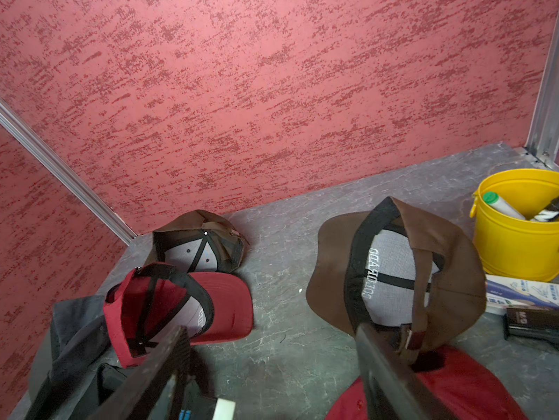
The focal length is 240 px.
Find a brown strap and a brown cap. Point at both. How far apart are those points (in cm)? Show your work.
Brown strap: pixel (413, 331), depth ≈ 22.3 cm
Brown cap: pixel (199, 242), depth ≈ 62.8 cm
Offset across the image ≈ 32.6 cm
Depth offset = 62.8 - 22.3 = 40.5 cm
Straight-line distance = √(offset across the image² + depth offset²) = √(32.6² + 40.5²) = 52.0 cm
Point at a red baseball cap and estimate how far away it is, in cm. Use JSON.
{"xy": [162, 298], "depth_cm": 50.7}
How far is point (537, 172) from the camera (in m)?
0.300
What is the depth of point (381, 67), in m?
0.450
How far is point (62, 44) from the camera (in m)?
0.515
